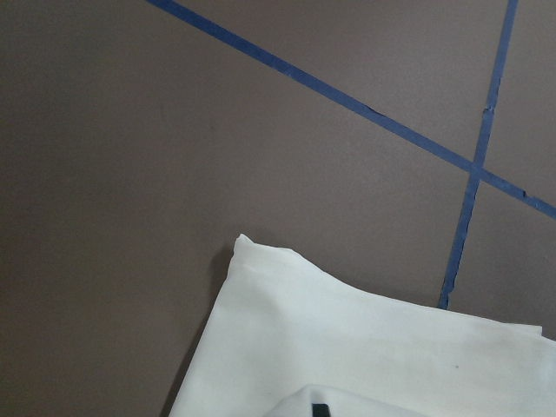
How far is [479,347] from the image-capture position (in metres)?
0.284

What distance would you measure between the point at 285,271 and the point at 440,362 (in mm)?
125

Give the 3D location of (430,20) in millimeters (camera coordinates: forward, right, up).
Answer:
(340, 128, 161)

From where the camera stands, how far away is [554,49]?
379 millimetres

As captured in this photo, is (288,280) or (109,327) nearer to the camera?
(109,327)

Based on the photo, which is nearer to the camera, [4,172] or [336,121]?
[4,172]

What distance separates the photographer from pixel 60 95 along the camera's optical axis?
0.244 metres

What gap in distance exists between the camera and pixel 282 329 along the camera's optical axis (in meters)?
0.249

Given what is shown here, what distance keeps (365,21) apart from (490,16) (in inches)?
5.21

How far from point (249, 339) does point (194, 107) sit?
0.499 ft

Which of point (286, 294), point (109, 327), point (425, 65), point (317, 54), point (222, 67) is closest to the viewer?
point (109, 327)

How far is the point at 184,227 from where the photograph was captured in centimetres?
24.8

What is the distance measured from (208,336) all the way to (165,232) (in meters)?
0.067

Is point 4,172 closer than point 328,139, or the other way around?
point 4,172

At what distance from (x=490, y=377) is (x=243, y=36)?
0.297 meters

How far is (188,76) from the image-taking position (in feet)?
0.884

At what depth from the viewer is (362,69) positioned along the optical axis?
1.016ft

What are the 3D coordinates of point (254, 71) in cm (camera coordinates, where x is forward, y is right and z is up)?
(28.4, -1.7, 9.8)

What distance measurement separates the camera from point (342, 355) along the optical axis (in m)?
0.253

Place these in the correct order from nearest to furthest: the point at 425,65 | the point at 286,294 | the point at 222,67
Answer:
the point at 286,294, the point at 222,67, the point at 425,65

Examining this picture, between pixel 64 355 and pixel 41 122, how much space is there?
0.134 m

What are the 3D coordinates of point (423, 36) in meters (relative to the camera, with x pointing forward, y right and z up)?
(0.335, 0.120, 0.145)

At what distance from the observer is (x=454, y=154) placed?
318 mm
